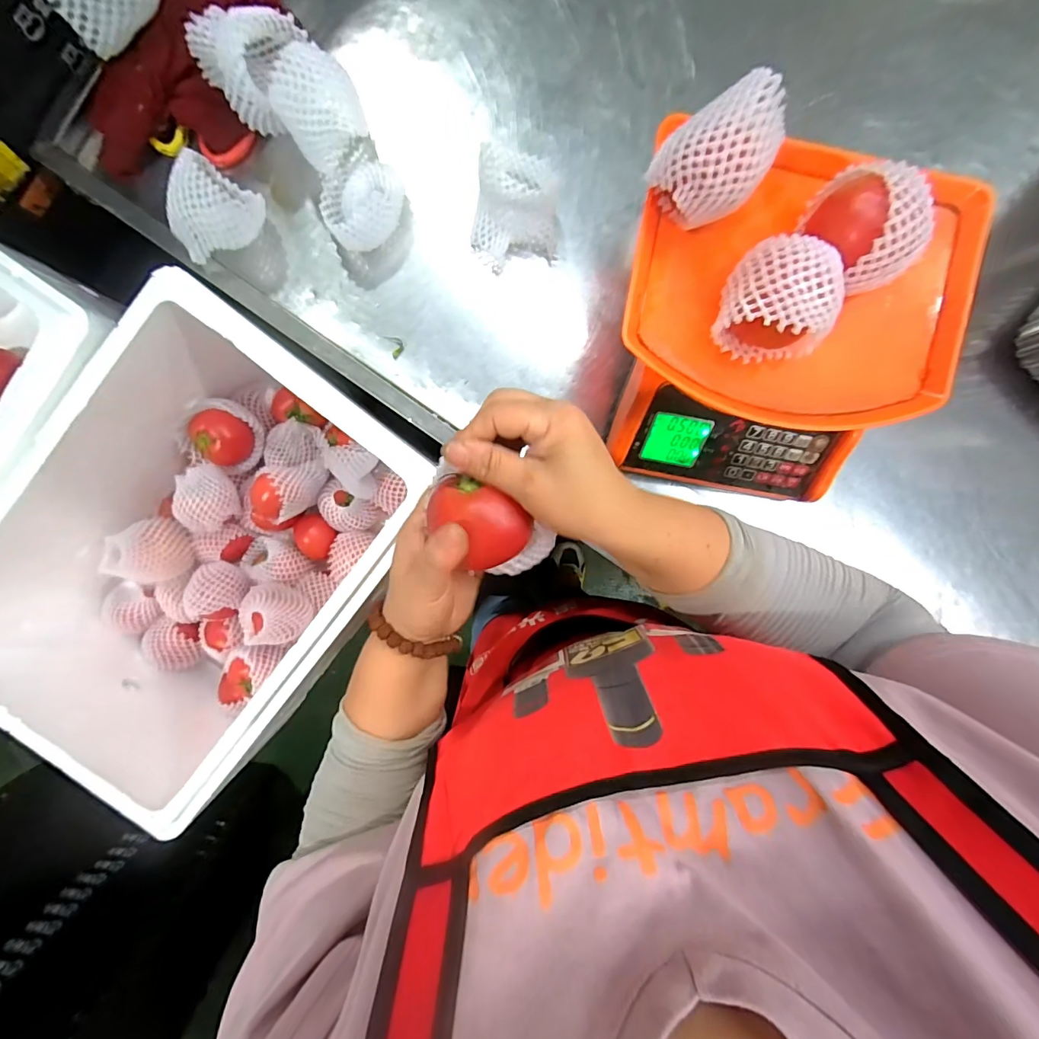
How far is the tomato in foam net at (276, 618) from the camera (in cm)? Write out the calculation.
Opposite edges: (238, 613), (314, 613)
Real size ≈ 10.2 cm
Size in the image = 314 − 238 = 76 px
Focal length ≈ 440 px
Depth = focal length × real size ÷ size in the image = 440 × 10.2 ÷ 76 = 59.1 cm
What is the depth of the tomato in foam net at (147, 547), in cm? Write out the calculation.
Opposite edges: (103, 551), (195, 551)
Real size ≈ 12.0 cm
Size in the image = 195 − 103 = 92 px
Depth = focal length × real size ÷ size in the image = 440 × 12.0 ÷ 92 = 57.4 cm
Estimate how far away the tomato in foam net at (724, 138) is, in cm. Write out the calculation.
Opposite edges: (646, 183), (782, 75)
Real size ≈ 12.8 cm
Size in the image = √((782 − 646)² + (183 − 75)²) = 174 px
Depth = focal length × real size ÷ size in the image = 440 × 12.8 ÷ 174 = 32.4 cm
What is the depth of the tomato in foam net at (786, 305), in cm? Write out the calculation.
Opposite edges: (720, 296), (845, 296)
Real size ≈ 9.6 cm
Size in the image = 845 − 720 = 125 px
Depth = focal length × real size ÷ size in the image = 440 × 9.6 ÷ 125 = 33.8 cm
